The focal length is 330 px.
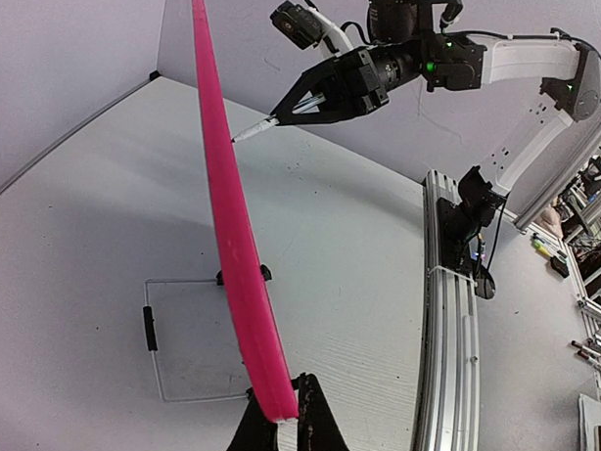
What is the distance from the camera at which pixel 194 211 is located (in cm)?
49.3

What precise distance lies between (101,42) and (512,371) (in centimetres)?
97.7

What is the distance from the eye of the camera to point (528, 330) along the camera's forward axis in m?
0.538

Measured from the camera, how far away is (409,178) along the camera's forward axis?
79.3 centimetres

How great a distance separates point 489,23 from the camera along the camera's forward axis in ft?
1.666

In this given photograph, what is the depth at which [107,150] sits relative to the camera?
20.33 inches

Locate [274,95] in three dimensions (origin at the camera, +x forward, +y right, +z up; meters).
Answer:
(0.737, -0.060, 0.304)

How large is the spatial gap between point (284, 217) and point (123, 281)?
271mm

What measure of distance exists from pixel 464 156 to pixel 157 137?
674 mm

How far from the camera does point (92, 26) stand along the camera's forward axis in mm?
458

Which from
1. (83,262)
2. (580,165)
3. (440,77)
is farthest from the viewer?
(580,165)

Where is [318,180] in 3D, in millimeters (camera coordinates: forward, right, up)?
(640, 35, 87)

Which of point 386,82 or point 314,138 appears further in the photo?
point 314,138

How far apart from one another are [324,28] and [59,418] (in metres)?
0.501

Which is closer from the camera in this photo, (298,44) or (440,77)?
(298,44)

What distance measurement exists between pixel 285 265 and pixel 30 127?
50.3 centimetres

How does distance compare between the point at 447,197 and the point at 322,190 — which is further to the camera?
the point at 447,197

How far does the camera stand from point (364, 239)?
1.881 ft

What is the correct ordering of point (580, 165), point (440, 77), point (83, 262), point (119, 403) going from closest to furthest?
point (119, 403) < point (440, 77) < point (83, 262) < point (580, 165)

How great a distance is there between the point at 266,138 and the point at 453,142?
0.426 metres

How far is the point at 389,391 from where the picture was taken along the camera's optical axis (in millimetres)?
398

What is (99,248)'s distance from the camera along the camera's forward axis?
0.399 m

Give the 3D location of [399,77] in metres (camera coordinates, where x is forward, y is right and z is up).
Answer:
(0.345, 0.115, 0.169)
